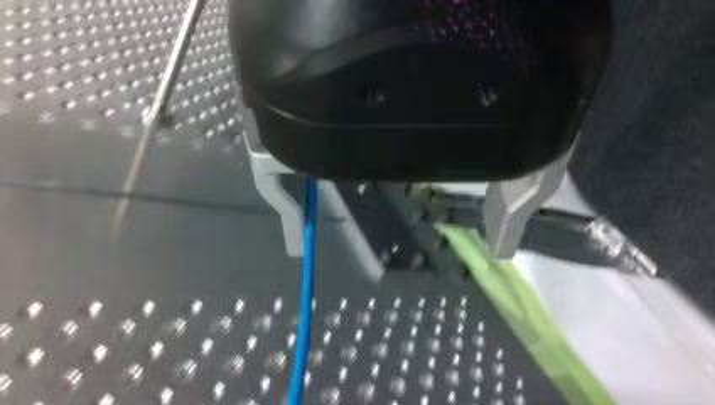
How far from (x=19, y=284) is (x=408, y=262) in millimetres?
210

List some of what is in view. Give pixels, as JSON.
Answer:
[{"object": "blue cable", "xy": [306, 279]}]

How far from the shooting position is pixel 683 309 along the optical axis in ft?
1.816

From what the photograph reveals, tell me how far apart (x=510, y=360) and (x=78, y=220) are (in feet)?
0.807

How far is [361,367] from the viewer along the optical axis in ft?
0.804

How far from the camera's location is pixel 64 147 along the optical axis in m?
0.256

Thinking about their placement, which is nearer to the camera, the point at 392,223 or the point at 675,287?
the point at 392,223

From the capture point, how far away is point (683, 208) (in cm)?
59.0

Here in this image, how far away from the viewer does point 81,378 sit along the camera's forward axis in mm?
175

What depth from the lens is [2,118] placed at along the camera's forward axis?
248mm

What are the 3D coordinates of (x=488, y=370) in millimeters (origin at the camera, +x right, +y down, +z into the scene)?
(71, 87, 293)

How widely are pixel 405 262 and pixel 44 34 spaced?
0.269m

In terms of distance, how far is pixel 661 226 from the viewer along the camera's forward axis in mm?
609

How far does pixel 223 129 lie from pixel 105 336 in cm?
18.6

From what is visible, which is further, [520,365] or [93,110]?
[520,365]

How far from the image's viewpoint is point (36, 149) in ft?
0.804

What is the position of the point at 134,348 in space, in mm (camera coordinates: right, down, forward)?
(-86, 49, 193)

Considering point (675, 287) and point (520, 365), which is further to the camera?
point (675, 287)
